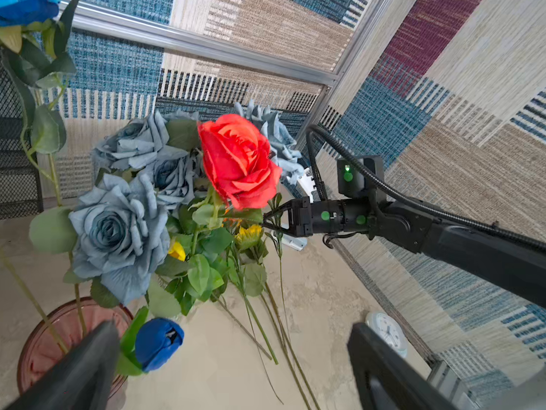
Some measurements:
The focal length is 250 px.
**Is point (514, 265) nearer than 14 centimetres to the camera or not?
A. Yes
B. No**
B

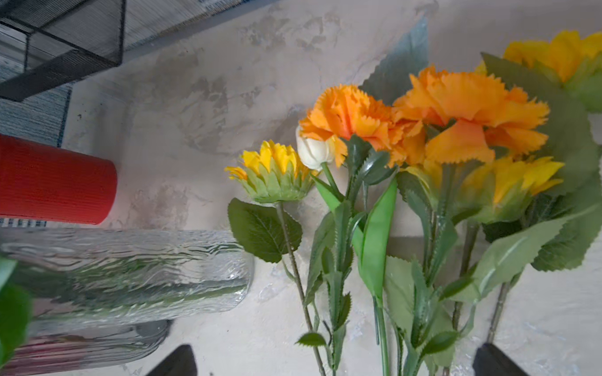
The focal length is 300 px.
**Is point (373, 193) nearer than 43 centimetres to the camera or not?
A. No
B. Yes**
B

